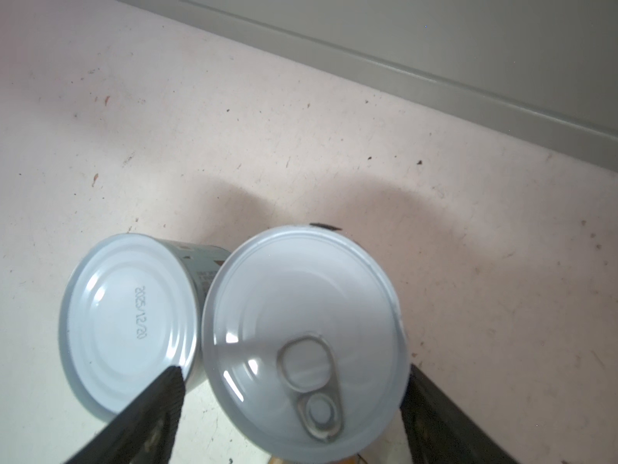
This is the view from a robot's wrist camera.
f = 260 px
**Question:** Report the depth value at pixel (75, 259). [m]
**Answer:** roughly 0.192m

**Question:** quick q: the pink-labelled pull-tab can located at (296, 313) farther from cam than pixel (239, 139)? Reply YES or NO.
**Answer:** NO

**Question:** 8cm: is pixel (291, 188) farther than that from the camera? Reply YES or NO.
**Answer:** YES

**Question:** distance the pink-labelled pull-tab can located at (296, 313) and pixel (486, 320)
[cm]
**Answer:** roughly 10.2cm

